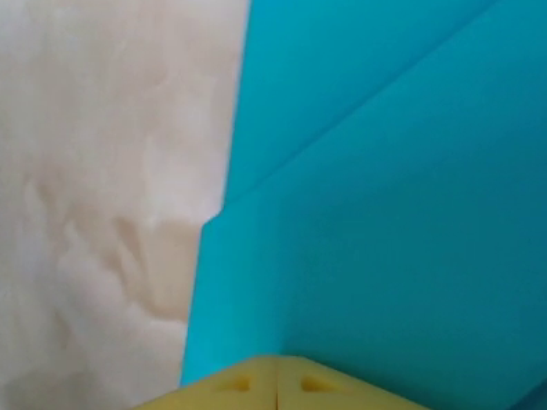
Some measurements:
which nearer pixel column 289, row 87 vs pixel column 510, row 13: pixel column 510, row 13
estimated depth of pixel column 210, row 363: 0.11 metres
extra depth of pixel column 142, row 83 over pixel column 481, row 327: 0.04 metres
pixel column 145, row 119 range from camera: 0.11 metres
depth reading for pixel column 112, row 332: 0.14 metres
